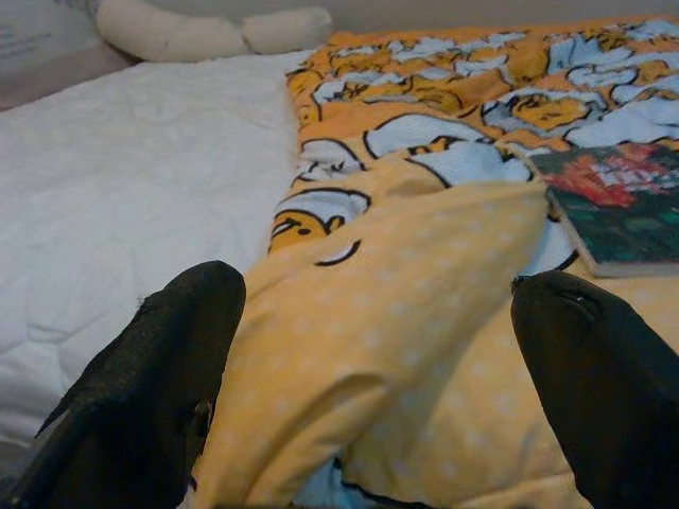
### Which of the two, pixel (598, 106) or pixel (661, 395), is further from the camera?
pixel (598, 106)

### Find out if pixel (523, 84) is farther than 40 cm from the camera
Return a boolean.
true

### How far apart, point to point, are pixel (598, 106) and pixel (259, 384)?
about 62.0 cm

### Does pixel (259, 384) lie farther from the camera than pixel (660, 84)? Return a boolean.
false

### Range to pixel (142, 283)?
about 43.0 cm

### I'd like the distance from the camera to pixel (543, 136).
about 56.3 cm

